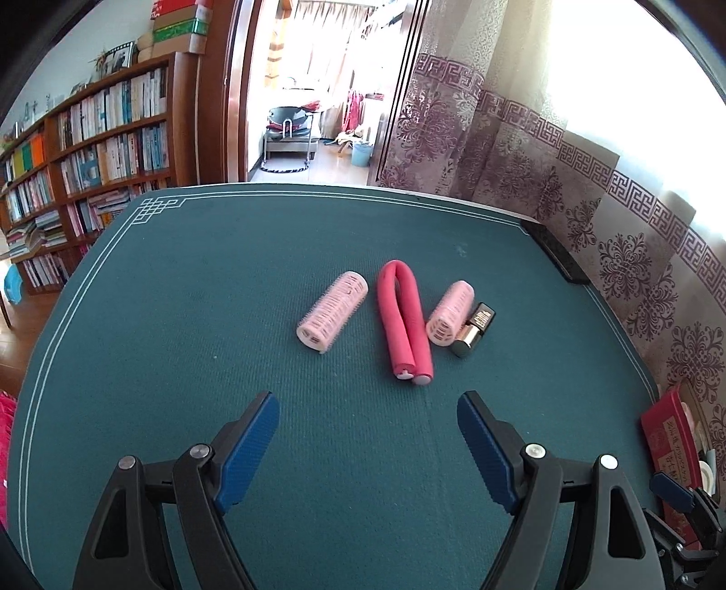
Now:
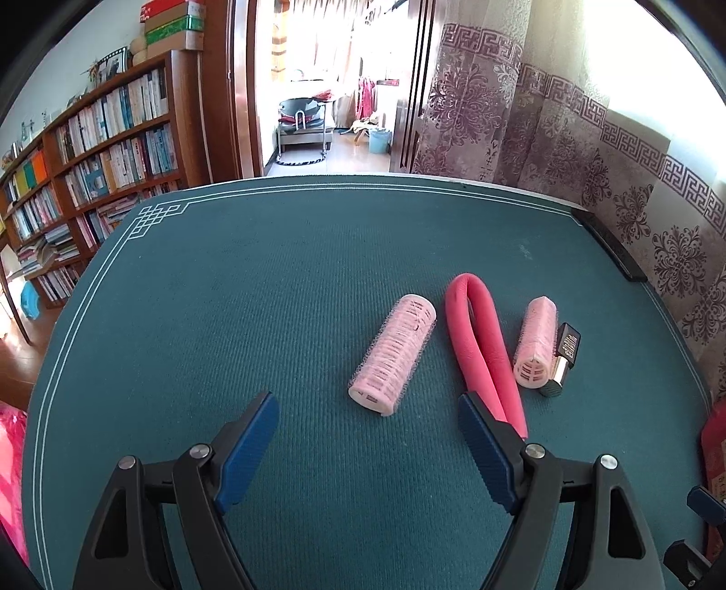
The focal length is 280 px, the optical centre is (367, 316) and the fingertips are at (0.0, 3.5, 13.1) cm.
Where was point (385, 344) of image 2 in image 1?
[324, 301]
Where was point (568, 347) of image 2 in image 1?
[480, 319]
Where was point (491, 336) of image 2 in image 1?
[410, 304]
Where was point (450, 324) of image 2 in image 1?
[379, 295]
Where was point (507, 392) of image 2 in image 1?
[417, 345]
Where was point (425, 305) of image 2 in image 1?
[359, 279]
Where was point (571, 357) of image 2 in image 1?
[482, 326]
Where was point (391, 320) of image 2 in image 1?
[331, 287]
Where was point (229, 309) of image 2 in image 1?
[214, 296]
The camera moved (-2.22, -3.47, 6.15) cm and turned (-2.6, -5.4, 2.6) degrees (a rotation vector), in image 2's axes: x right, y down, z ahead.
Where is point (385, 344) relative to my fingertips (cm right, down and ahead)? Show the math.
Match in image 1: (324, 301)
Lens distortion: small
With the camera's turn undone = (324, 301) rotated by (2.6, 5.4, -2.6) degrees = (350, 290)
Shift in y = 290 - 344 = -54 px
Pixels from centre = 290 - 316 = -26 px
Depth = (focal length * move down - pixels from centre * move ahead) / shift = (280 * (-3.47) - (-26) * 6.15) / (-54) = (-971.6 - (-159.9)) / (-54) = -811.7 / (-54) = 15.0 cm
Right of the camera = (x - centre x) * depth / focal length = (385 - 367) * 15.0 / 280 = 1.0 cm
Down from the camera = (y - centre y) * depth / focal length = (344 - 316) * 15.0 / 280 = 1.5 cm
Offset = (right, down, depth) - fingertips = (1.0, 1.5, 15.0) - (0.0, 3.5, 13.1) = (1.0, -2.0, 1.9) cm
Is that point where the fingertips would close? no
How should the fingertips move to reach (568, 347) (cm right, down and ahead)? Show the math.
Match in image 1: (480, 319)
Lens distortion: too large to triangulate
Estimated depth ~ 16.3 cm
Right of the camera ~ 14.6 cm
Down from the camera ~ 2.3 cm
Offset = (right, down, depth) - fingertips = (14.6, 2.3, 16.3) - (0.0, 3.5, 13.1) = (14.6, -1.2, 3.2) cm
Is that point where the fingertips would close? no
